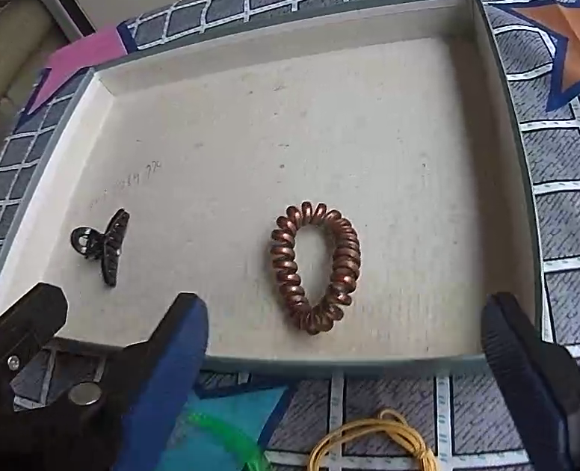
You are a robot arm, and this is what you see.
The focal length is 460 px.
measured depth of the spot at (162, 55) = 31 cm.
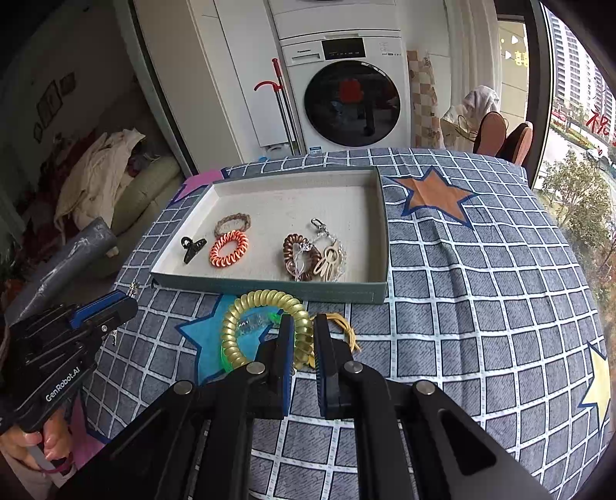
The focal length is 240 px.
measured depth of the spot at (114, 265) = 103 cm.
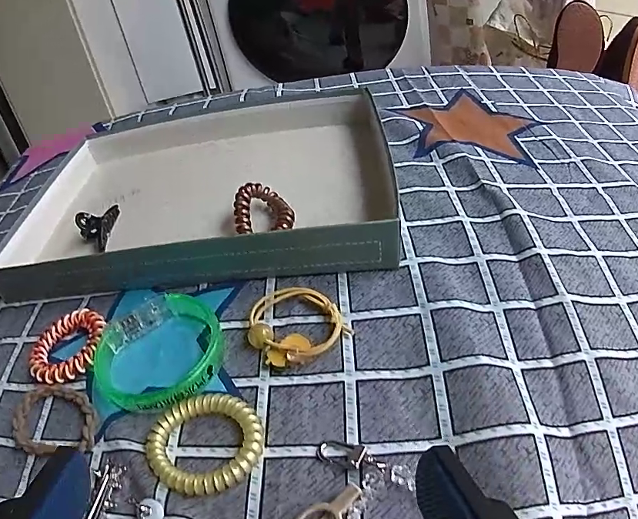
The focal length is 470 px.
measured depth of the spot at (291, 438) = 20 cm.
